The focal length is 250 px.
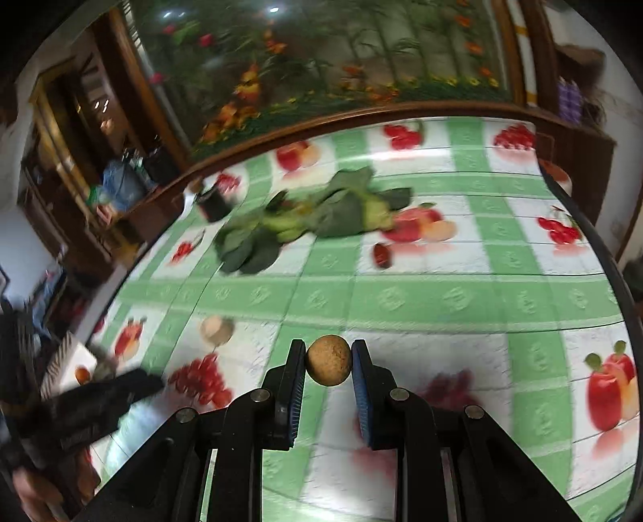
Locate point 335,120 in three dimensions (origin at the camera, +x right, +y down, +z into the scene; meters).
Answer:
(0.052, -0.704, 0.889)

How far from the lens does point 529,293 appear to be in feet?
0.544

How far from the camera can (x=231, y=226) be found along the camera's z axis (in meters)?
0.307

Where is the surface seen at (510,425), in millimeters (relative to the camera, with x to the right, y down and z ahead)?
(126, 95, 112)

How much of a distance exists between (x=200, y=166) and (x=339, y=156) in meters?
1.126

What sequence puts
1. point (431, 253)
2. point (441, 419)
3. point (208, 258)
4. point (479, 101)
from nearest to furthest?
point (441, 419)
point (431, 253)
point (208, 258)
point (479, 101)

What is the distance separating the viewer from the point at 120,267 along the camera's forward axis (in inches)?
106.19

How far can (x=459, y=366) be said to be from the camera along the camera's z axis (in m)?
0.155

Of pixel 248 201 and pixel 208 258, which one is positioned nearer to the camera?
pixel 208 258

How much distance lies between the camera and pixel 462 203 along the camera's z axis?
269 mm

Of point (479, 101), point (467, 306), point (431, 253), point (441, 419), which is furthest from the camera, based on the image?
point (479, 101)

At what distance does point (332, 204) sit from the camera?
27.8 centimetres

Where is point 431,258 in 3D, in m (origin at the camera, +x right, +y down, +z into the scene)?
(0.106, -0.026, 0.228)

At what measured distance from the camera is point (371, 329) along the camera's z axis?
0.198 meters

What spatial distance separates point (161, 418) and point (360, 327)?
0.737ft

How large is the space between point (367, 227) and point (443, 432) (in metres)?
0.236

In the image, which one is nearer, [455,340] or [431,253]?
[455,340]

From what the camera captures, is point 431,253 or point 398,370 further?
point 431,253

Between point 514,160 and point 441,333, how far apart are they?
1.085 feet

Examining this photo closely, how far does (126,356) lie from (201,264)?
0.189 m

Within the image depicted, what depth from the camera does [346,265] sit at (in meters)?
0.255

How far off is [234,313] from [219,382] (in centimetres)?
8.0

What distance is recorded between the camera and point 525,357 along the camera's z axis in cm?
13.6
